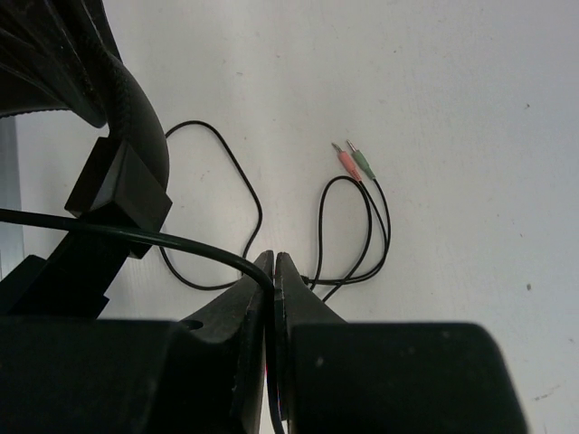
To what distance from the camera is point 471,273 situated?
0.366 metres

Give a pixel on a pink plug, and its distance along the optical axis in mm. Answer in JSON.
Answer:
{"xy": [348, 162], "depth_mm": 353}

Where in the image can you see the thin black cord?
(171, 240)

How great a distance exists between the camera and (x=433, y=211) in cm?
36.8

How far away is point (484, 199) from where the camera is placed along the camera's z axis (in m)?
0.380

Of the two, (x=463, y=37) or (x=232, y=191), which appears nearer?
(x=232, y=191)

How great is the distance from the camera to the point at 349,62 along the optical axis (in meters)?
0.374

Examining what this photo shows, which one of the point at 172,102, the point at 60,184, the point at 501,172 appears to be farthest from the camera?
the point at 501,172

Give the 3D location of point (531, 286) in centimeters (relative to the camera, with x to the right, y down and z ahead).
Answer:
(26.0, 6.9, 37.6)

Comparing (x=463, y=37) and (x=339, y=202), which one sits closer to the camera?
(x=339, y=202)

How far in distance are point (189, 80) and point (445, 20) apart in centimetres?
29.8

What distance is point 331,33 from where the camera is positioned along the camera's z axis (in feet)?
1.232

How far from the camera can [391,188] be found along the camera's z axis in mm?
364

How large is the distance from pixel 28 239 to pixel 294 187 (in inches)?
9.39

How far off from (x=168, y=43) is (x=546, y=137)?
42.7 cm

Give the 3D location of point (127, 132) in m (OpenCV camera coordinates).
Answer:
(-0.048, -0.027, 0.104)

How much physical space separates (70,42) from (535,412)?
1.576ft

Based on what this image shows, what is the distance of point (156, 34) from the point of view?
1.126ft

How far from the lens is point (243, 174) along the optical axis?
33.8 centimetres
